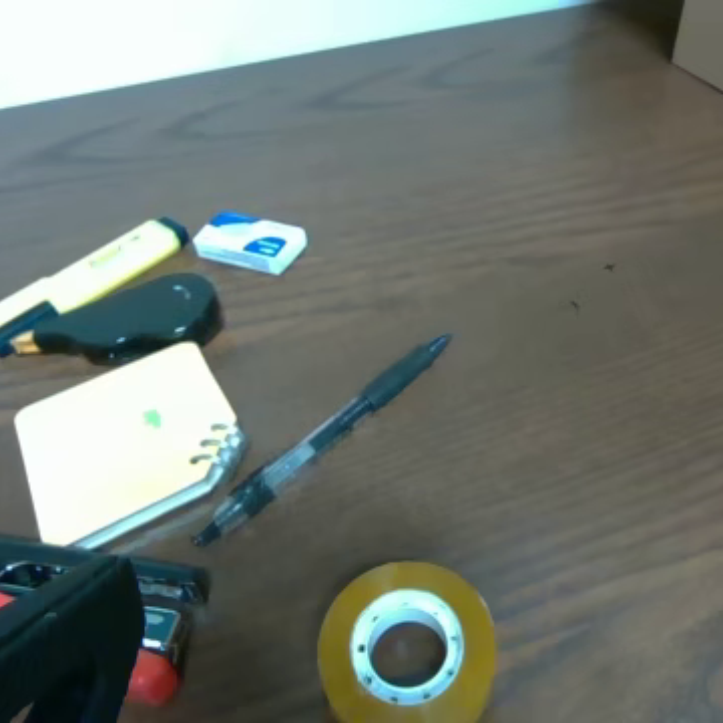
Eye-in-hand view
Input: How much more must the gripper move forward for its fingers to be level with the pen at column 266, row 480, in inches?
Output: In the gripper's forward direction, the gap from the tips to the pen at column 266, row 480 measures 5.5 inches.
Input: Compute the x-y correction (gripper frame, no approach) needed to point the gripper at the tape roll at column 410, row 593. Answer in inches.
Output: To line the gripper up with the tape roll at column 410, row 593 in its own frame, it should move 0.3 inches left and 3.5 inches down.
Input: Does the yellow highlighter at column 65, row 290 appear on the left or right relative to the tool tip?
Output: The yellow highlighter at column 65, row 290 is positioned to the gripper's left.
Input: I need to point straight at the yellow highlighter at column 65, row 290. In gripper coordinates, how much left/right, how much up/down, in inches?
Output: The in-plane displacement from the gripper axis to the yellow highlighter at column 65, row 290 amounts to 7.4 inches left and 1.6 inches down.
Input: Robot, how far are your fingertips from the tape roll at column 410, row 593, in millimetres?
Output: Measured at the fingertips, my distance to the tape roll at column 410, row 593 is 126 millimetres.
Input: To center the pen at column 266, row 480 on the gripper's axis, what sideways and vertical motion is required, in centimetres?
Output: The in-plane displacement from the gripper axis to the pen at column 266, row 480 amounts to 6.7 centimetres left and 8.4 centimetres down.
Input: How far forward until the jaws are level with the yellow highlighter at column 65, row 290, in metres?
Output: The forward distance from the fingertips along the tool axis to the yellow highlighter at column 65, row 290 is 0.242 metres.
